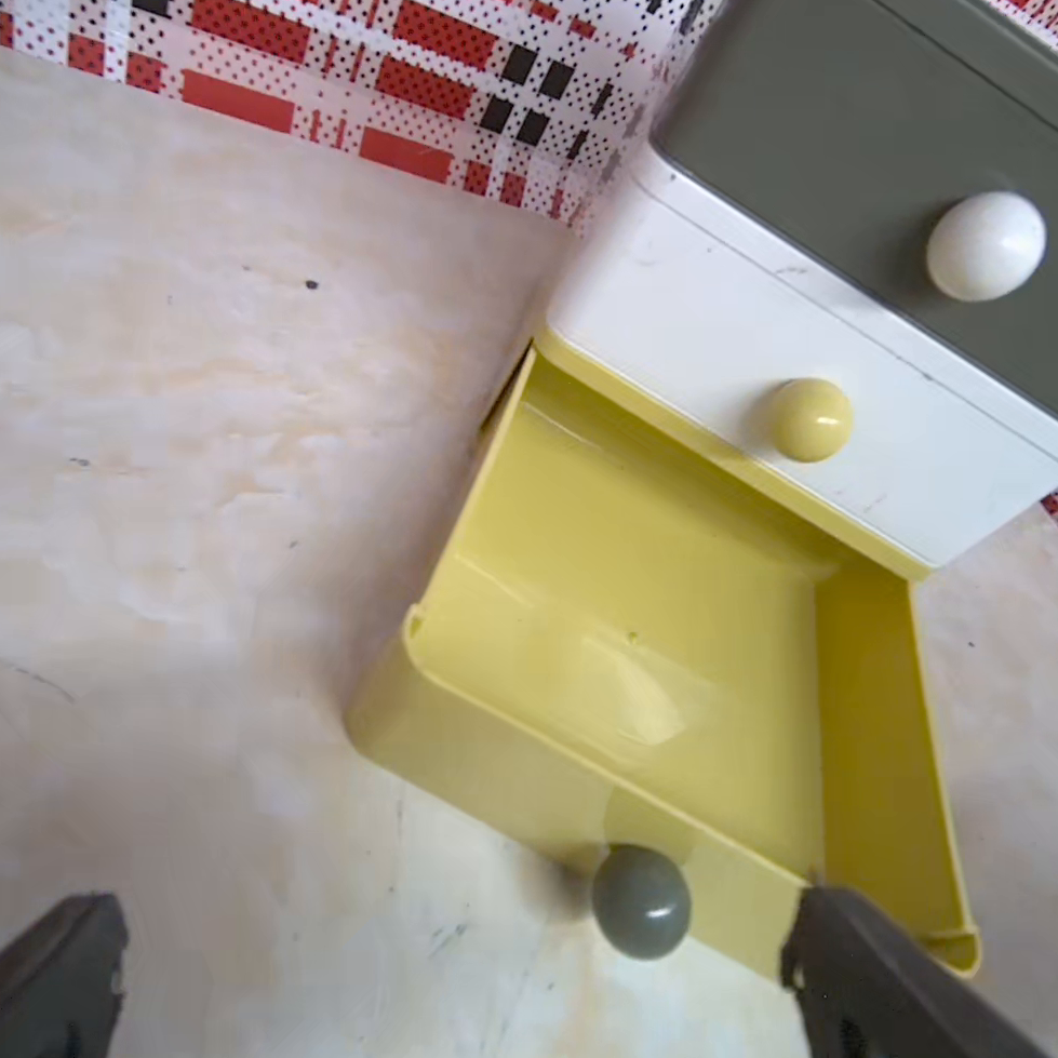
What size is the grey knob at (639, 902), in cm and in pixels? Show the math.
Real size ~ 2.8 cm
Edges: (591, 902), (690, 902)
Apparent size = 690 - 591 = 99 px
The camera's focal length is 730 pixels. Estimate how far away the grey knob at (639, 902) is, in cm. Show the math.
Depth = focal length * real size / apparent size = 730 * 2.8 / 99 = 20.6 cm
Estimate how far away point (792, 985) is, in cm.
9.9
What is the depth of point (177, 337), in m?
0.31
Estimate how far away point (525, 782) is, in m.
0.22
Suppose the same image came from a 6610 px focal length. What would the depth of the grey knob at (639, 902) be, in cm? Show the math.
Depth = focal length * real size / apparent size = 6610 * 2.8 / 99 = 186.9 cm
